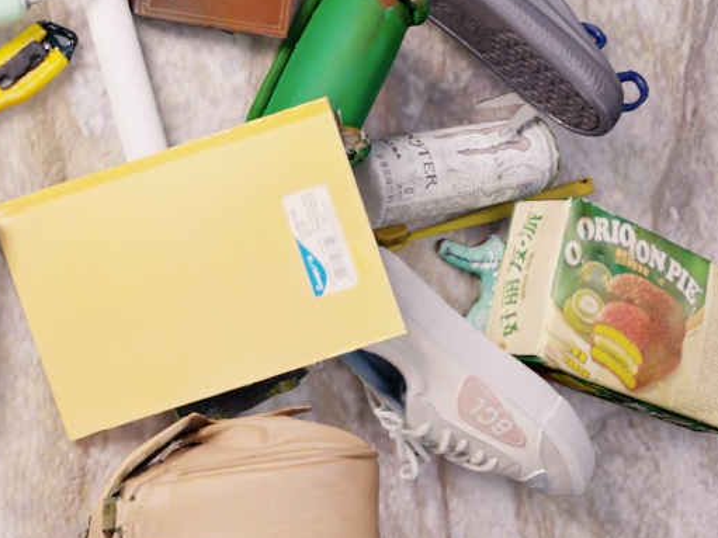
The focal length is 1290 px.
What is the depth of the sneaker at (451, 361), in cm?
82.9
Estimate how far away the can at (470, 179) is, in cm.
87.1
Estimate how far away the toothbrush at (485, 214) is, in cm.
90.6
